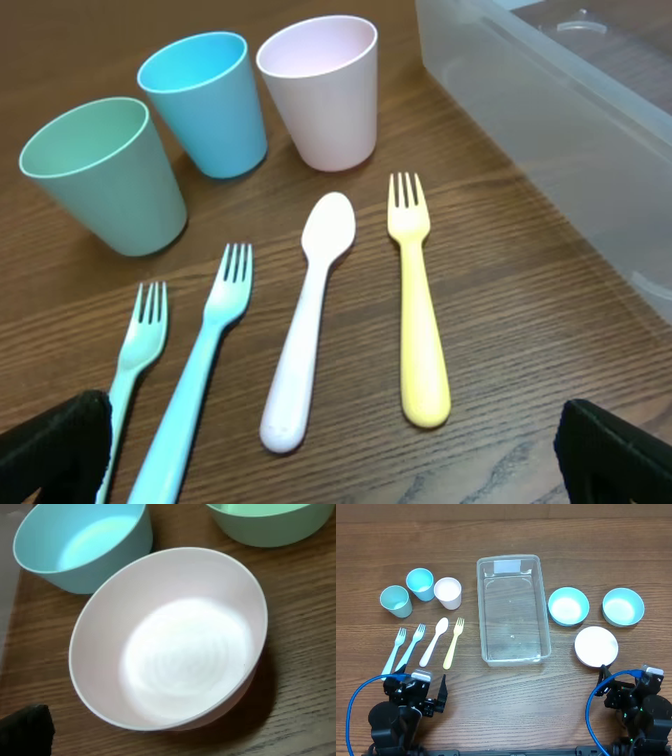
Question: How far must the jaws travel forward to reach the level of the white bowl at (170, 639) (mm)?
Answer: 134 millimeters

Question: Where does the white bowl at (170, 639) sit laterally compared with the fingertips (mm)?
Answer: 28 millimeters left

